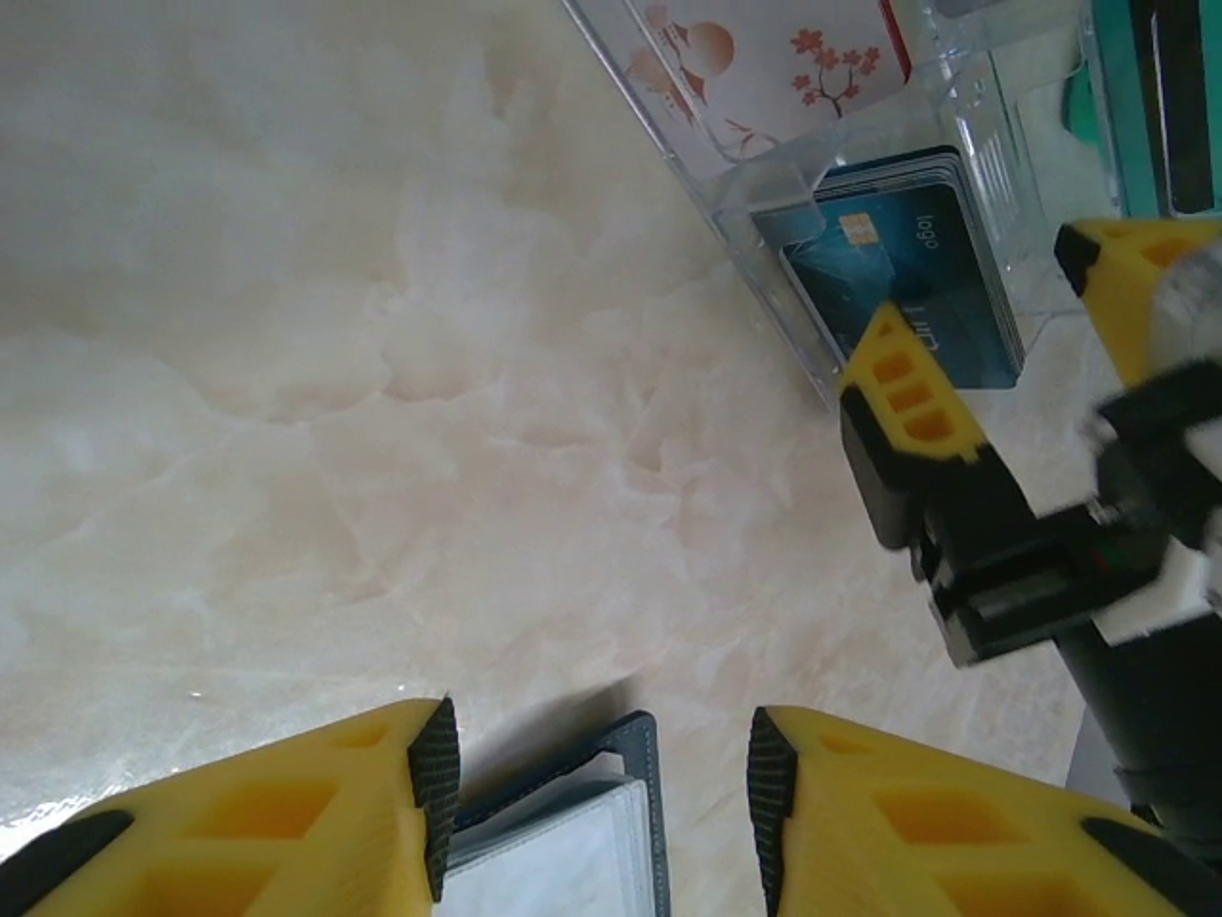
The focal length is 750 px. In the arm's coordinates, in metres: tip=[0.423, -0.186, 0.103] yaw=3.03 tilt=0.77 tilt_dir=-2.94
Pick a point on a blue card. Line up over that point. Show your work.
Blue card: at (898, 268)
Spot straight below the gripper: (322, 556)
Error right in the picture ≈ 0.148 m
Error up in the picture ≈ 0.061 m
Picture right, in the arm's axes = (cos(yaw), sin(yaw)) = (cos(3.03), sin(3.03)) = (-0.994, 0.111)
Picture up, in the arm's axes = (-sin(yaw), cos(yaw)) = (-0.111, -0.994)
Move = error right × picture right + error up × picture up = 0.148 × (-0.994, 0.111) + 0.061 × (-0.111, -0.994) = (-0.154, -0.044) m
Target = tip + move = (0.423, -0.186) + (-0.154, -0.044) = (0.269, -0.230) m
Length of the move = √((-0.154)² + (-0.044)²) = 0.160 m
Lined up before moving (within 0.02 m)? 0.160 ≥ 0.02, so no
